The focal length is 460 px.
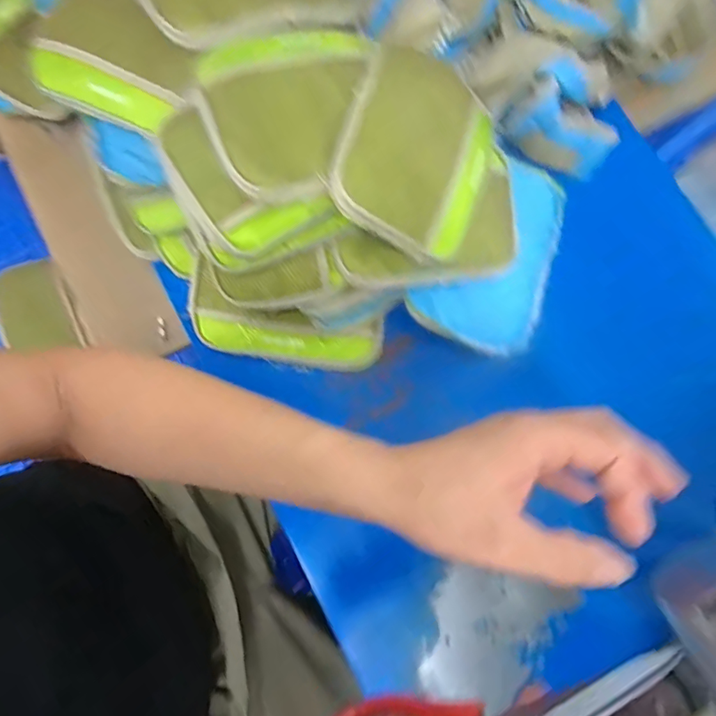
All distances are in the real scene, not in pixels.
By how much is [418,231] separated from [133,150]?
0.255 metres

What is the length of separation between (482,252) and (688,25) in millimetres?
392

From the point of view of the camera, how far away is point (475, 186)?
0.428m

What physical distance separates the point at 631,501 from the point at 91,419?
1.000ft

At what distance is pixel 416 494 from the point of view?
231 mm

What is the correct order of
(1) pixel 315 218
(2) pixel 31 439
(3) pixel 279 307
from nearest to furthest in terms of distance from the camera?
(2) pixel 31 439 < (1) pixel 315 218 < (3) pixel 279 307

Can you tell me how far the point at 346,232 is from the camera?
0.395m

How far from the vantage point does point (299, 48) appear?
0.371 m

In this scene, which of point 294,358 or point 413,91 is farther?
point 294,358

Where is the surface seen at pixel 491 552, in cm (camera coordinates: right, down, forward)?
(6.3, 9.1, 21.8)

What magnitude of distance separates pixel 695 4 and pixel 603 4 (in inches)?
4.56

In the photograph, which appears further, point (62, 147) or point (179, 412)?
point (62, 147)

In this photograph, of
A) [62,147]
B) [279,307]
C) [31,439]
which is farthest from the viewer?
[62,147]

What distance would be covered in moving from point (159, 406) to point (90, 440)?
1.80 inches

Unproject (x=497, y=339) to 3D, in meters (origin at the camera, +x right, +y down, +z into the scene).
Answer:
(0.137, -0.018, 0.456)

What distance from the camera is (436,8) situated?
0.443 metres

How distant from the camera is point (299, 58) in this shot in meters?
0.372

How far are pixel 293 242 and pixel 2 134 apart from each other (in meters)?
0.395

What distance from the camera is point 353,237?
39.8 cm

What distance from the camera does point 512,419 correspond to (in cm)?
24.8

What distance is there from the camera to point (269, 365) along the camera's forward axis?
47.0cm

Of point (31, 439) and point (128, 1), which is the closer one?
point (31, 439)

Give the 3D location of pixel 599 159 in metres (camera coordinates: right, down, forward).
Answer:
(0.267, -0.219, 0.512)
